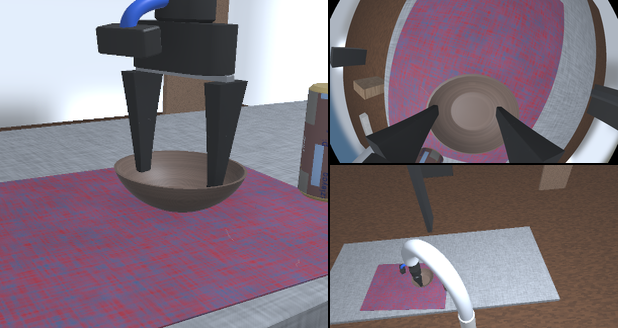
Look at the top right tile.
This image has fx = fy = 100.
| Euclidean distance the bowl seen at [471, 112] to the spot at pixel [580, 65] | 31.4 centimeters. |
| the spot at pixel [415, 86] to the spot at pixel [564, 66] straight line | 31.3 centimeters. |
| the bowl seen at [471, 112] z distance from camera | 16.0 centimeters. |
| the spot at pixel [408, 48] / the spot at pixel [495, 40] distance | 15.6 centimeters. |
